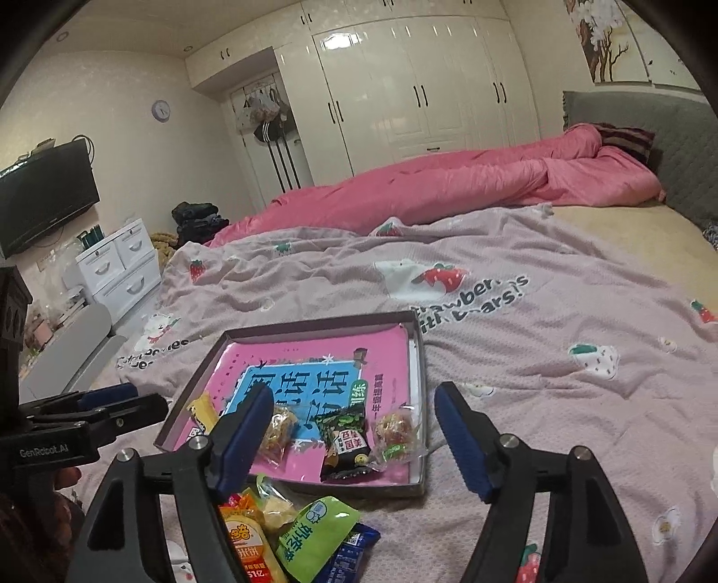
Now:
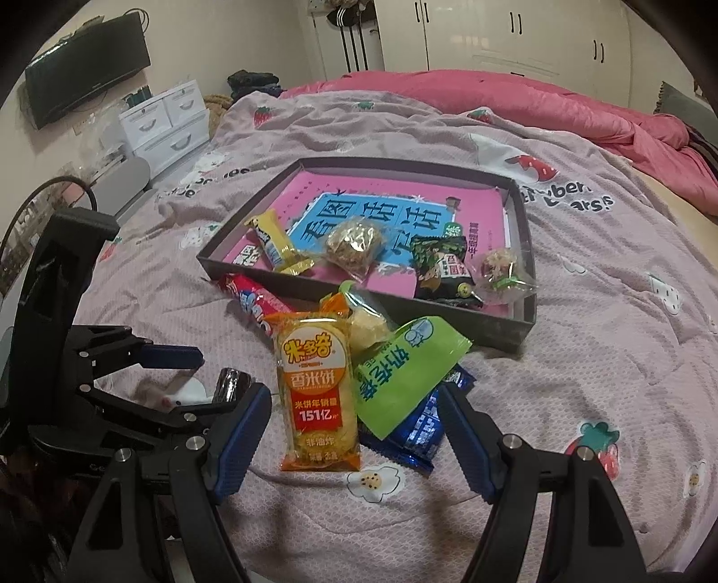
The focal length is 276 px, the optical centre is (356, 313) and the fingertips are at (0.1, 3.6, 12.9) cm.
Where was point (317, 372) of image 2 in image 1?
[245, 548]
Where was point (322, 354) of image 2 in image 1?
[245, 538]
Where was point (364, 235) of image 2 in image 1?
[275, 423]
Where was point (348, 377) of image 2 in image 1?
[268, 550]
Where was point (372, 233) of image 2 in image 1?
[282, 418]
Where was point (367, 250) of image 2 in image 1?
[279, 436]
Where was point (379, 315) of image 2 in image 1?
[286, 500]
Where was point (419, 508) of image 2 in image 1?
out of view
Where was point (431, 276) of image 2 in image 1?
[331, 454]
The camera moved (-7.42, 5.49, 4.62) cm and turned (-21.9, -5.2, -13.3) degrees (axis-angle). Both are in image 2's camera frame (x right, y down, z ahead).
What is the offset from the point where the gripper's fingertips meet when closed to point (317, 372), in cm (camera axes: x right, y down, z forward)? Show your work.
In image 1: (245, 548)
Lens distortion: too large to triangulate
Depth ≈ 14.2 cm
Right of the camera = (x - centre x) · depth / focal length = (317 - 356) · 14.2 / 276 = -2.0 cm
Down from the camera = (y - centre y) · depth / focal length = (372 - 313) · 14.2 / 276 = 3.0 cm
From the fingertips = (right, down, depth) - fingertips = (-2.0, 3.0, 14.2) - (0.1, 3.6, 12.9) = (-2.1, -0.6, 1.3) cm
Would the fingertips close on that exact spot? maybe
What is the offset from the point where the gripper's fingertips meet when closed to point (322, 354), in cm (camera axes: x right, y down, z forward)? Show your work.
In image 1: (245, 538)
Lens distortion: too large to triangulate
Depth ≈ 14.3 cm
Right of the camera = (x - centre x) · depth / focal length = (322 - 356) · 14.3 / 276 = -1.8 cm
Down from the camera = (y - centre y) · depth / focal length = (354 - 313) · 14.3 / 276 = 2.1 cm
From the fingertips = (right, down, depth) - fingertips = (-1.8, 2.1, 14.3) - (0.1, 3.6, 12.9) = (-1.9, -1.5, 1.4) cm
Would the fingertips close on that exact spot? no
